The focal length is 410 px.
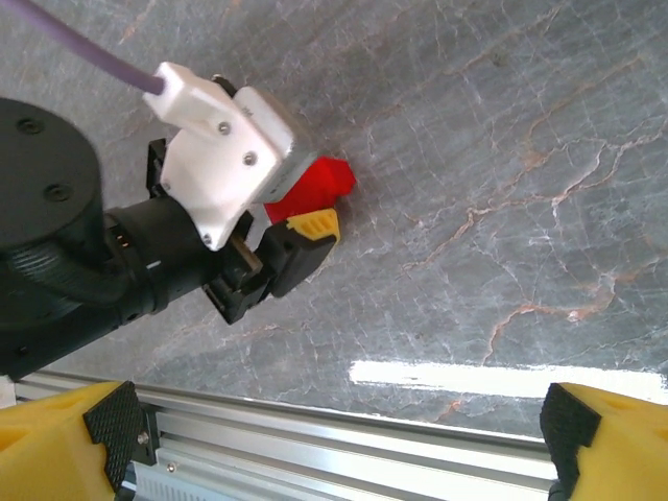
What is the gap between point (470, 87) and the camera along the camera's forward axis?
25.1 cm

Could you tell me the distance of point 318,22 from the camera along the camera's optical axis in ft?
1.009

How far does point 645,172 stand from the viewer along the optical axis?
20.7cm

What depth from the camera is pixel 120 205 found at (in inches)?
18.64

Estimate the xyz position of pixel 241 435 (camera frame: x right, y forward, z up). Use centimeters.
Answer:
(-9.3, 38.9, -18.1)

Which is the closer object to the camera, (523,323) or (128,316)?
(128,316)

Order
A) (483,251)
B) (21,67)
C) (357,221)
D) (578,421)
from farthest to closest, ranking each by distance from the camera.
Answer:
1. (21,67)
2. (357,221)
3. (483,251)
4. (578,421)

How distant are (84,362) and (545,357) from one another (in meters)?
0.573

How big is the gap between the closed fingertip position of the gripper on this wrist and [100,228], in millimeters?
104

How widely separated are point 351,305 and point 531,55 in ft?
0.657

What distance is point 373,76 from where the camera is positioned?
0.286m

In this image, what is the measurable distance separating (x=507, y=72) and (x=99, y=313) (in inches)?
9.96

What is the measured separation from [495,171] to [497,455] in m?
0.180

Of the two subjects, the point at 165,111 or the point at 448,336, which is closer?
the point at 165,111

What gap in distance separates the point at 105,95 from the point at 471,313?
0.471 meters

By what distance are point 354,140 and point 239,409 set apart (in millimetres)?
271

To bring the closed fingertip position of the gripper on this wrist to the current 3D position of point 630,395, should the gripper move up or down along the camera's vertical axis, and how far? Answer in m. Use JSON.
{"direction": "down", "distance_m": 0.044}

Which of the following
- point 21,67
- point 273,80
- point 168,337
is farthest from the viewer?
point 21,67

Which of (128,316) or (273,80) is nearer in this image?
(128,316)

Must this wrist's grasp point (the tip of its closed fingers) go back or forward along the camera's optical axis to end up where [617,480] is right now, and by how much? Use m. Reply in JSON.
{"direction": "back", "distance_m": 0.023}

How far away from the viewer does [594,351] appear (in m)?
0.225

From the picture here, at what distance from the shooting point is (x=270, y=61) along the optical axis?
335mm

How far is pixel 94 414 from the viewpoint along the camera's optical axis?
0.077 meters

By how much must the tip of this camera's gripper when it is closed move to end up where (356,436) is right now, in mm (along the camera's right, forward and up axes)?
(14, 225, -113)

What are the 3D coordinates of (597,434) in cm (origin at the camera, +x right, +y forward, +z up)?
(4.8, 7.5, -3.5)

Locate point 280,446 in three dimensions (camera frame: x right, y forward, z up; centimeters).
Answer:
(-5.2, 36.3, -17.8)

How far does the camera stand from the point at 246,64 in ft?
1.149
